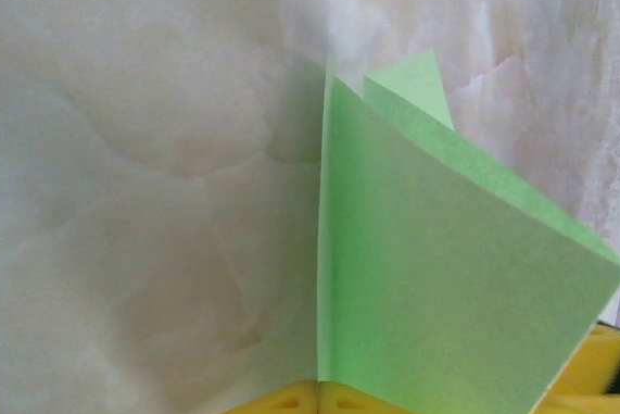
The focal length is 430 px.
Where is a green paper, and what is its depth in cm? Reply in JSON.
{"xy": [463, 285], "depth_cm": 8.7}
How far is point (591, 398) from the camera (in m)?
0.12
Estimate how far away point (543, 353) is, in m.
0.08
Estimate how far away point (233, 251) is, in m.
0.10
